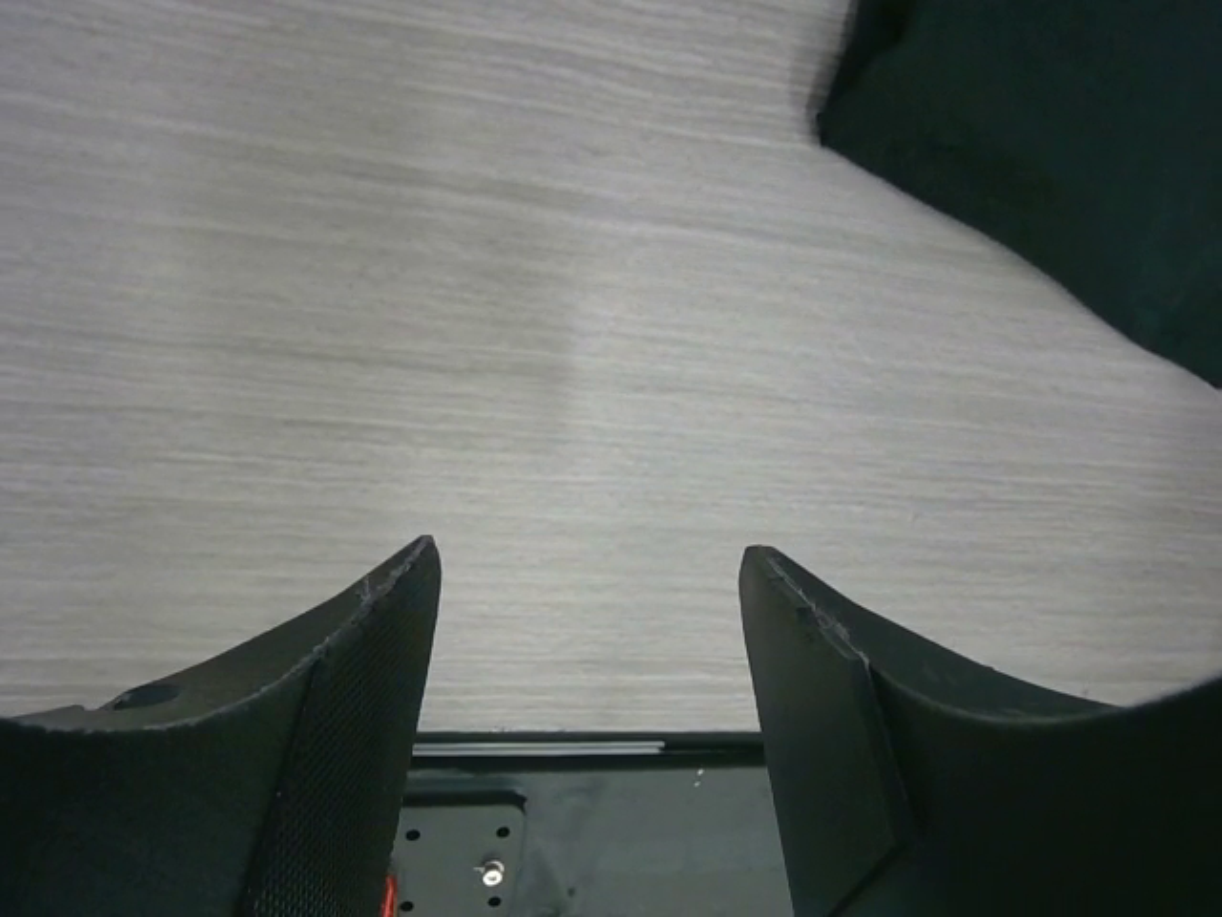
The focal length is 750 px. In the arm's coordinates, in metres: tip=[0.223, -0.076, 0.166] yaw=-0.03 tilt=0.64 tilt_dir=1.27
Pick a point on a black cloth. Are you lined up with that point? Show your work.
Black cloth: pixel (1054, 123)
Spot straight below the gripper: (522, 409)
Gap right in the picture ≈ 0.209 m
Gap up in the picture ≈ 0.109 m
Picture right, in the arm's axes = (cos(yaw), sin(yaw)) = (cos(-0.03), sin(-0.03)) = (1.000, -0.030)
Picture up, in the arm's axes = (-sin(yaw), cos(yaw)) = (0.030, 1.000)
Move = gap right × picture right + gap up × picture up = 0.209 × (1.000, -0.030) + 0.109 × (0.030, 1.000) = (0.212, 0.103) m
Target = tip + move = (0.223, -0.076) + (0.212, 0.103) = (0.435, 0.027) m
Distance to move = √(0.212² + 0.103²) = 0.236 m
Lined up (within 0.02 m)? 0.236 ≥ 0.02, so no
